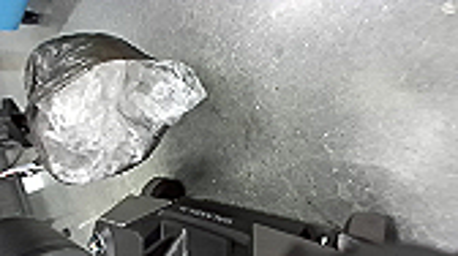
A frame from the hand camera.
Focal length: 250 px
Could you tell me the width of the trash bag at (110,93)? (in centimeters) Just about 29.4 centimeters.
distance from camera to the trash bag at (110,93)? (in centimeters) Depth: 43.2 centimeters.
